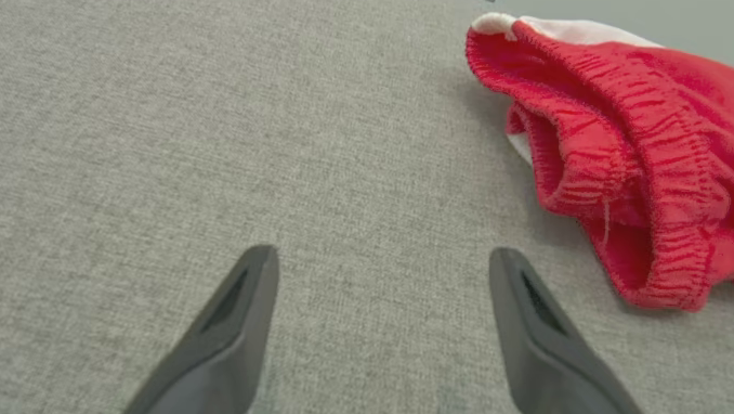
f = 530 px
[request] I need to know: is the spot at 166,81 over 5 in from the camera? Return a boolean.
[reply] true
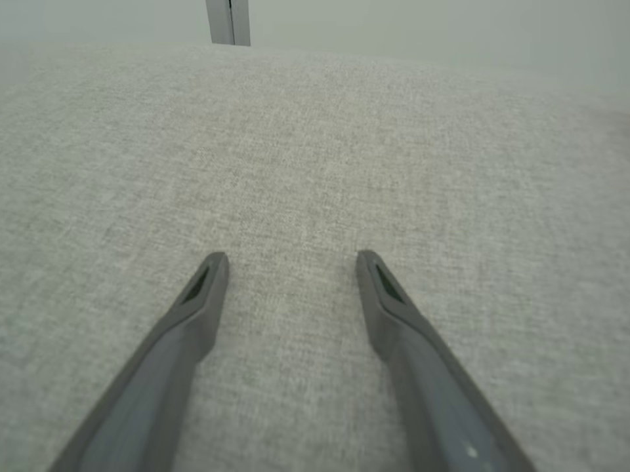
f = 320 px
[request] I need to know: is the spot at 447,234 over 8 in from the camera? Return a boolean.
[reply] false
